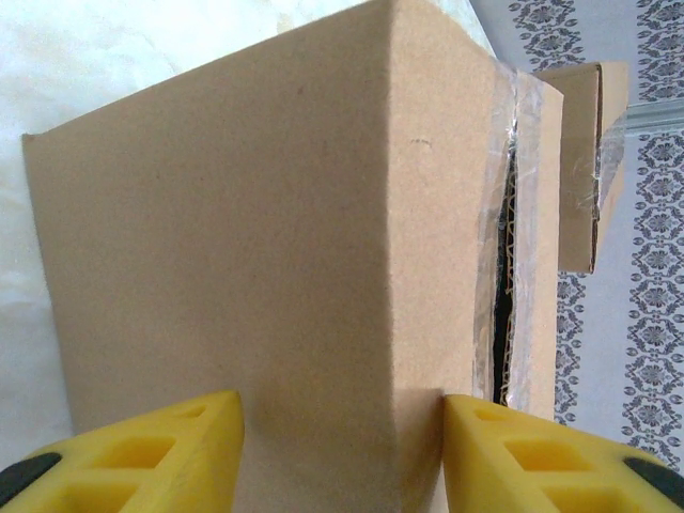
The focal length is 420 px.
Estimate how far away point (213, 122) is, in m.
0.090
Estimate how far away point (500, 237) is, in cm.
11.0
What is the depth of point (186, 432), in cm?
7.1
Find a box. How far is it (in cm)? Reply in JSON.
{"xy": [267, 235], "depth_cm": 8.5}
